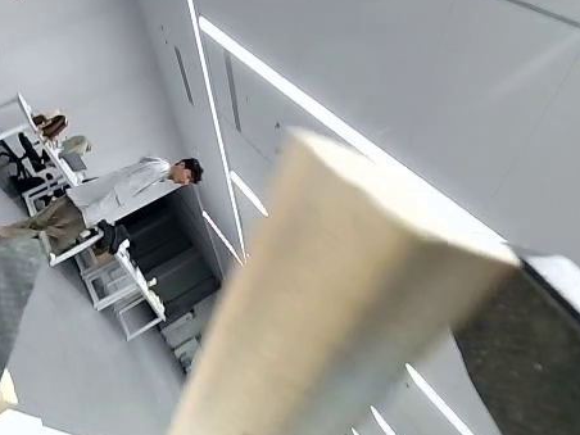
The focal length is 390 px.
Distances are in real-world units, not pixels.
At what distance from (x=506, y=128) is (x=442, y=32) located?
1.802 feet

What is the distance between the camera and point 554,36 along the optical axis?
1.623 m

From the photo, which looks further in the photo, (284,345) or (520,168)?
(520,168)

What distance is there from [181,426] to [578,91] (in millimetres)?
1984

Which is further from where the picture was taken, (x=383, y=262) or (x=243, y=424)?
(x=243, y=424)

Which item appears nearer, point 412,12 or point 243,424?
point 243,424

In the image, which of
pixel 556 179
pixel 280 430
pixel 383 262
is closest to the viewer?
pixel 383 262

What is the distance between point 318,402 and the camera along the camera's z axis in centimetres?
8.7

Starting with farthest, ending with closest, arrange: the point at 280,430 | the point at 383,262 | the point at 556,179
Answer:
1. the point at 556,179
2. the point at 280,430
3. the point at 383,262

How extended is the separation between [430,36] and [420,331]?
2244 mm

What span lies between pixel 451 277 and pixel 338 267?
0.020m

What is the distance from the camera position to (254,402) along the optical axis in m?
0.092

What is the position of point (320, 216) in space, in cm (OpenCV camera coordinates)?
(0.6, 0.0, 7.4)

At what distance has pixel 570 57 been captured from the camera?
63.52 inches

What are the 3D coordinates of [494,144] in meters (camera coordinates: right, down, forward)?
(0.986, -0.352, 1.994)

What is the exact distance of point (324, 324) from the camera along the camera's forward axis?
7.6 cm

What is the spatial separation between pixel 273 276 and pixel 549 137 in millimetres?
2072

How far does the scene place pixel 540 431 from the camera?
0.068 m

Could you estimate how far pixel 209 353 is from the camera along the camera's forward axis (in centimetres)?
10.5

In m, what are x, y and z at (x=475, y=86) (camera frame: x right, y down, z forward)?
(0.874, -0.619, 1.956)

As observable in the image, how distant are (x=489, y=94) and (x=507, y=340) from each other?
83.72 inches

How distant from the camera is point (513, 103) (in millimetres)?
1849

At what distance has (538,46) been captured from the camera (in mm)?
1684
